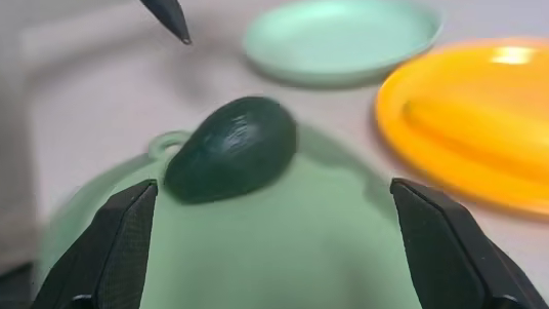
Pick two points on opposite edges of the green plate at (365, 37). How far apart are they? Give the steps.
True size ~ 18.3 cm
Edges: (245, 51), (440, 29)
Size in pixels = sqrt((440 - 245)**2 + (51 - 29)**2) = 196 px
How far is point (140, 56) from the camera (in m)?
0.500
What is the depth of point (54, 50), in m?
0.568
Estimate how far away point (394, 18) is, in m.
0.429
